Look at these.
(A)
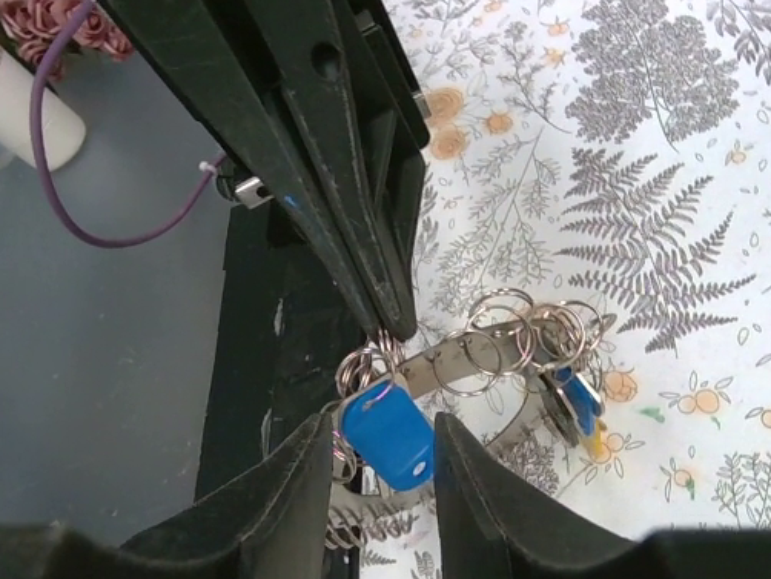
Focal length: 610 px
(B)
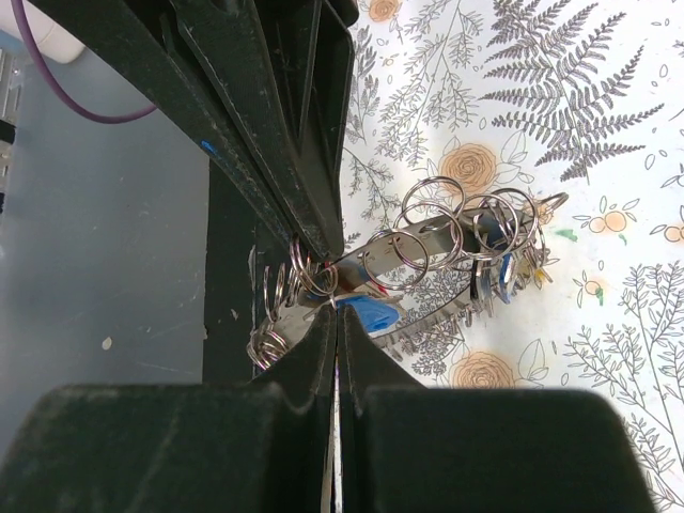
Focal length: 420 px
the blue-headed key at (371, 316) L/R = right
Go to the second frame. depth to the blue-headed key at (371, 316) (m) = 0.180
